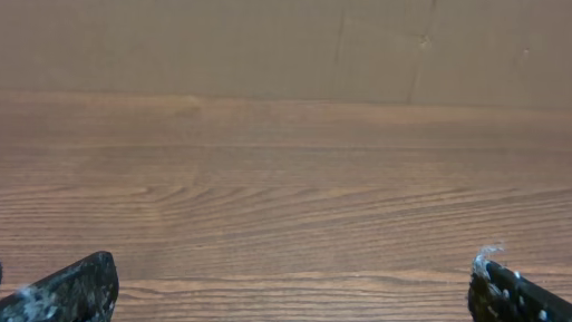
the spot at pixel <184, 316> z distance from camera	270 millimeters.
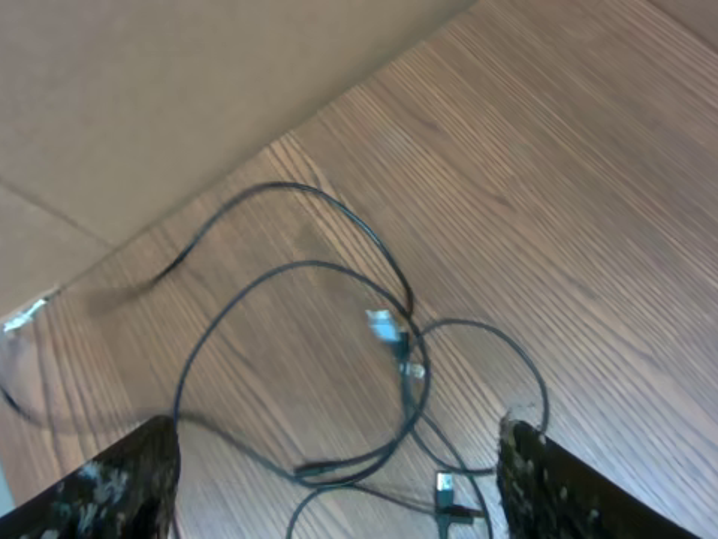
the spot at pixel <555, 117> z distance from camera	486 millimeters.
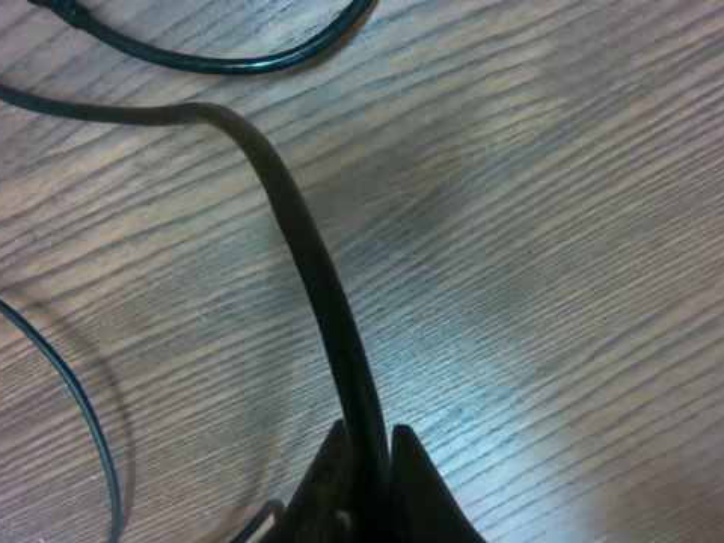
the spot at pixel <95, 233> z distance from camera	181 millimeters.
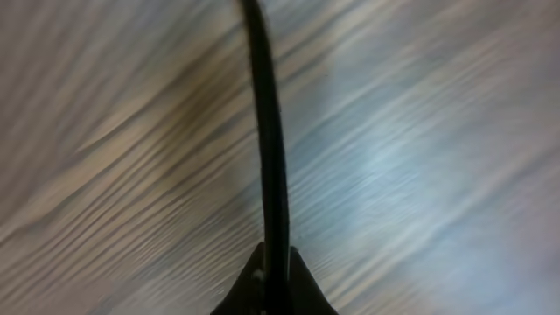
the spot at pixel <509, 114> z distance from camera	151 millimeters.
